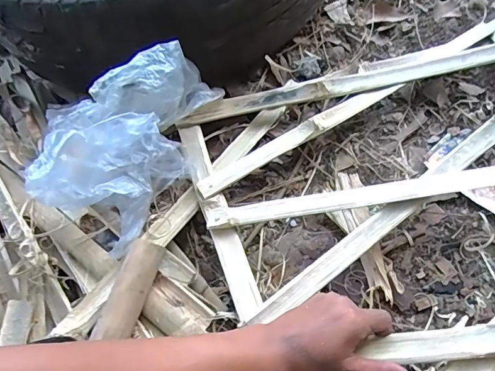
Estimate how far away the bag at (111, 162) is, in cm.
47.6
